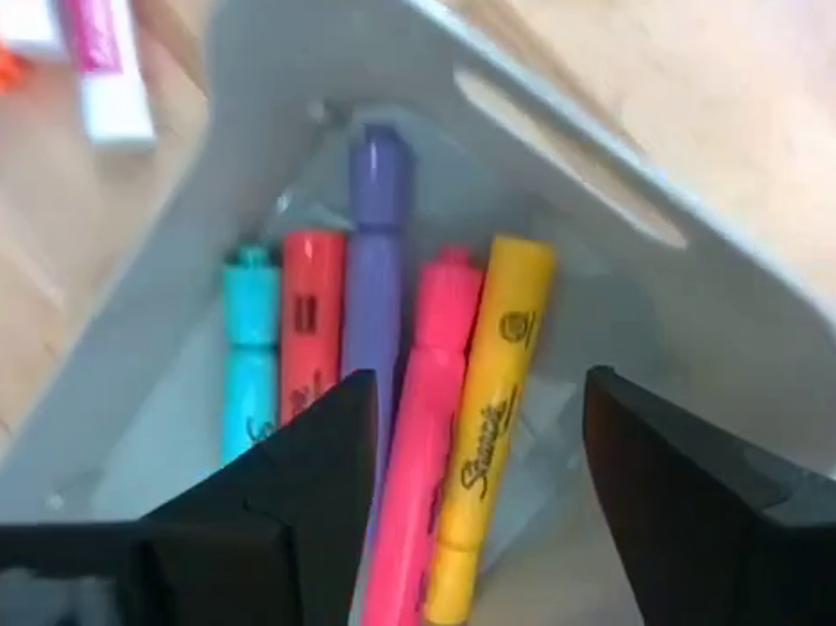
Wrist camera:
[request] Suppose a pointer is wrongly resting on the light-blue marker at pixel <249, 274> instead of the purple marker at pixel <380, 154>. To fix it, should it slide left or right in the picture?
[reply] right
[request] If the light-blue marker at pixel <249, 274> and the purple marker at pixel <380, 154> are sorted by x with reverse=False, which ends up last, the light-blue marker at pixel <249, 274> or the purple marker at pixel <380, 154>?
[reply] the purple marker
